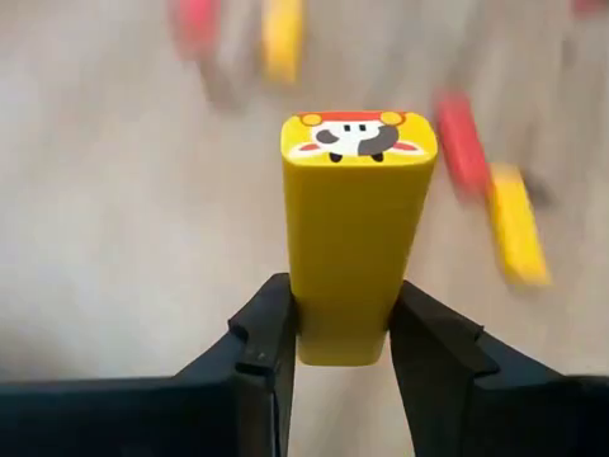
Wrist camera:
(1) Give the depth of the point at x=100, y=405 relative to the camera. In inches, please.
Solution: 1.4 in or so.
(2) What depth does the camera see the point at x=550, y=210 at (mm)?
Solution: Roughly 314 mm.
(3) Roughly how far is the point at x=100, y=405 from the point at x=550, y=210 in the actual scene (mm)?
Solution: It comes to 348 mm.
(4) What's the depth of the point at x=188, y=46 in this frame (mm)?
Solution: The point at x=188, y=46 sits about 295 mm away.
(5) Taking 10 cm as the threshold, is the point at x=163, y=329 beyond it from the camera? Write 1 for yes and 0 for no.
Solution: 1
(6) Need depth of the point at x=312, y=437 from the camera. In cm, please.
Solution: I'd say 21.2 cm.
